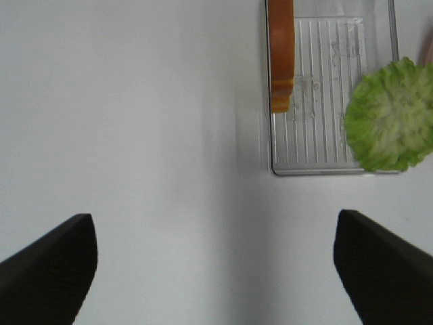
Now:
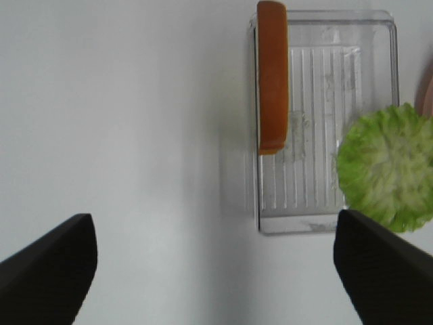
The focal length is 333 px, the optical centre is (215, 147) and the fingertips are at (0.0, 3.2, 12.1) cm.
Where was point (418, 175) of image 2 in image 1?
[418, 119]
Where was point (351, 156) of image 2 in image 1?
[357, 114]
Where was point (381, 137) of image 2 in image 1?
[384, 92]
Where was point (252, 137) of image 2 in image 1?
[265, 98]
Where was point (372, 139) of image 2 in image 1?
[376, 96]
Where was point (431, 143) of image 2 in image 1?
[428, 88]
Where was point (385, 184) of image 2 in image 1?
[390, 134]
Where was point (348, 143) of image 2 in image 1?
[354, 103]
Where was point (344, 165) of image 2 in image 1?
[351, 123]
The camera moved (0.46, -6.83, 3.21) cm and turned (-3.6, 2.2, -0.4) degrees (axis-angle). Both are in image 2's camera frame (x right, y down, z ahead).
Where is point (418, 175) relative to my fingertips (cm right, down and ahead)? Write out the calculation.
Match in image 1: (418, 119)
Lens distortion: small
Without the rotation = (418, 119) rotated by (3.6, -2.2, 0.4) degrees = (402, 100)
Disparity in y = 100 - 175 = -75 px
Pixels from centre = 100 - 147 = -47 px
Depth = (focal length × move down - pixels from centre × move ahead) / disparity = (333 × (-6.83) - (-47) × 3.21) / (-75) = (-2274.39 - (-150.87)) / (-75) = -2123.52 / (-75) = 28.3 cm
Right of the camera ≈ 17.0 cm
Down from the camera ≈ 2.4 cm
From the fingertips = (right, down, depth) - fingertips = (17.0, 2.4, 28.3) - (0.0, 3.2, 12.1) = (17.0, -0.8, 16.2) cm
Between the fingers? no
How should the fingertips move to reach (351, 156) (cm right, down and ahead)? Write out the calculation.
Match in image 1: (357, 114)
Lens distortion: small
Without the rotation = (357, 114) rotated by (3.6, -2.2, 0.4) degrees = (343, 94)
Disparity in y = 94 - 156 = -62 px
Pixels from centre = 94 - 147 = -53 px
Depth = (focal length × move down - pixels from centre × move ahead) / disparity = (333 × (-6.83) - (-53) × 3.21) / (-62) = (-2274.39 - (-170.13)) / (-62) = -2104.26 / (-62) = 33.9 cm
Right of the camera = (x - centre x) × depth / focal length = (351 - 215) × 33.9 / 333 = 13.8 cm
Down from the camera = (y - centre y) × depth / focal length = (156 - 147) × 33.9 / 333 = 0.9 cm
From the fingertips = (right, down, depth) - fingertips = (13.8, 0.9, 33.9) - (0.0, 3.2, 12.1) = (13.8, -2.3, 21.8) cm
Between the fingers? no
